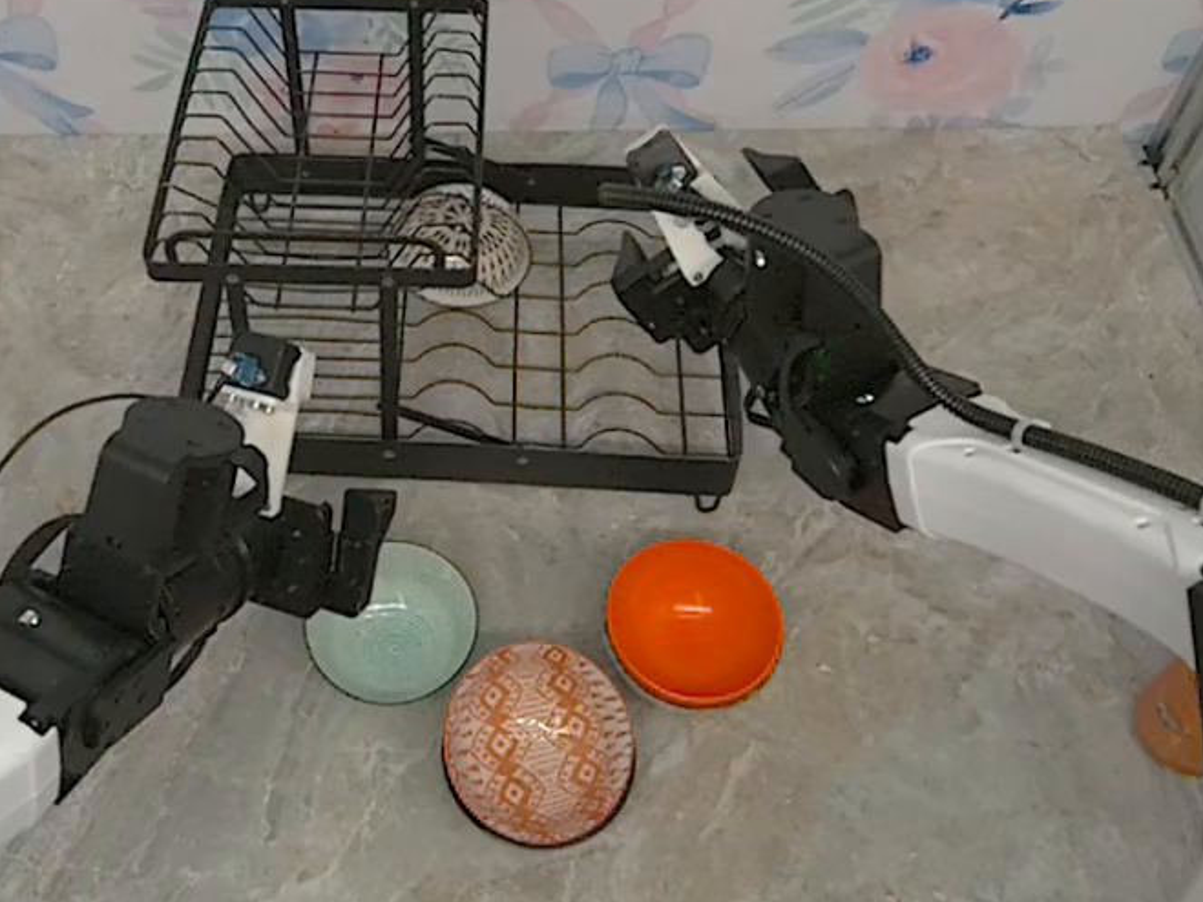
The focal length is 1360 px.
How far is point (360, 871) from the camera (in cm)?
84.1
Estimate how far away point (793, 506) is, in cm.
100.5
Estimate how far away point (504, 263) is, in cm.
110.6
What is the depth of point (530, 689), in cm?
86.7
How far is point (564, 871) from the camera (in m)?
0.842
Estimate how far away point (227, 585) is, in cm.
67.3
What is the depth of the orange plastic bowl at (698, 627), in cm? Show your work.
True span ≈ 12.5 cm
Opposite edges: (605, 627), (791, 627)
Span in the image = 791 - 605 = 186 px
Distance from the camera = focal length × true span / span in the image = 1360 × 12.5 / 186 = 91.4 cm
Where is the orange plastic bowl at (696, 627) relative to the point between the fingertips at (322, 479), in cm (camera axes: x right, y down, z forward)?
23.9, 10.7, 7.2
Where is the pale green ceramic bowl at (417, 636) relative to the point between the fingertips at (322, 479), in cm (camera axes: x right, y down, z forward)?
5.5, 12.0, 10.1
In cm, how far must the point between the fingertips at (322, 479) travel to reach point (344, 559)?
9.6
